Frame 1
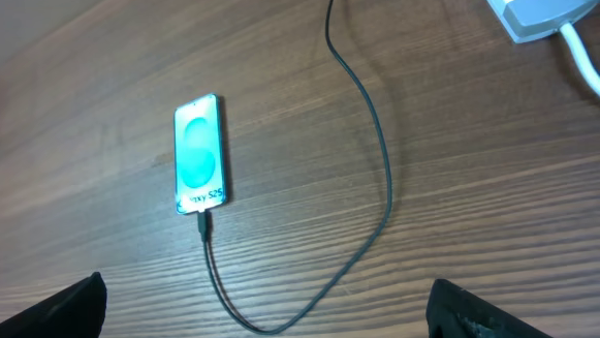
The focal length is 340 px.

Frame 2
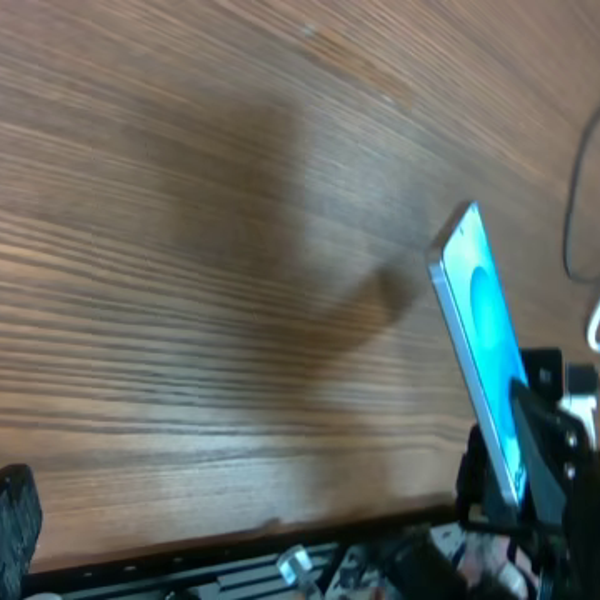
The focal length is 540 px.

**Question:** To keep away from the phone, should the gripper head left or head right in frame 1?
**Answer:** Right.

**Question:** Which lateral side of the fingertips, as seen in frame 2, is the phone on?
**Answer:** Right.

